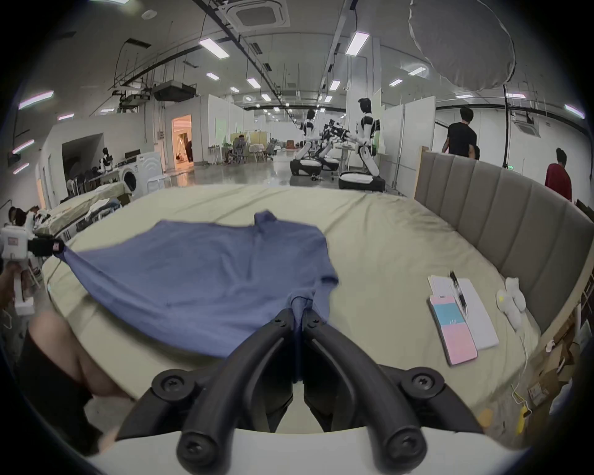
Operator: camera to the spot at pixel (410,327) distance pls
A: 24.3 cm
B: 51.8 cm
Robot: A
Operator: Where along the depth axis is the spot at pixel (281,301), counting from the camera?
A: 19.2 cm
B: 29.2 cm
Robot: B
Operator: Under 480 cm from the camera, the spot at pixel (158,166)?
A: No
B: Yes
Robot: B
